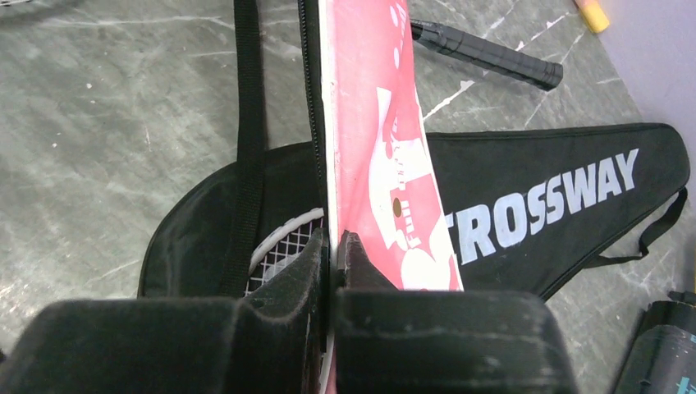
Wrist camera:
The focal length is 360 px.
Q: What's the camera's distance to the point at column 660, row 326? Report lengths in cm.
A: 39.6 centimeters
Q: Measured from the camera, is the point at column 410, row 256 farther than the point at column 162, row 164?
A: no
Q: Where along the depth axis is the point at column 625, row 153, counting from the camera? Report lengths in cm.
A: 47.0 centimeters
